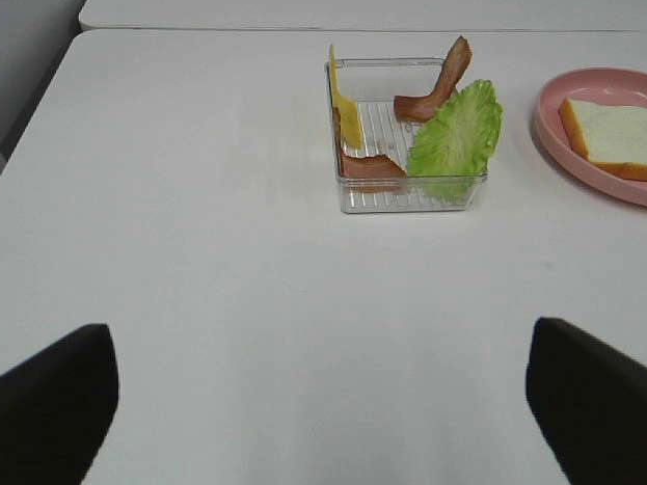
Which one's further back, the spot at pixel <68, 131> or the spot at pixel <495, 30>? The spot at pixel <495, 30>
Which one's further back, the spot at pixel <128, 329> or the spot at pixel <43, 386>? The spot at pixel <128, 329>
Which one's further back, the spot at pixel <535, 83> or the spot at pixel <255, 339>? The spot at pixel <535, 83>
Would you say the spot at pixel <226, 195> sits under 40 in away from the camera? Yes
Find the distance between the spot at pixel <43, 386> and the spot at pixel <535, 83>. ~25.4 in
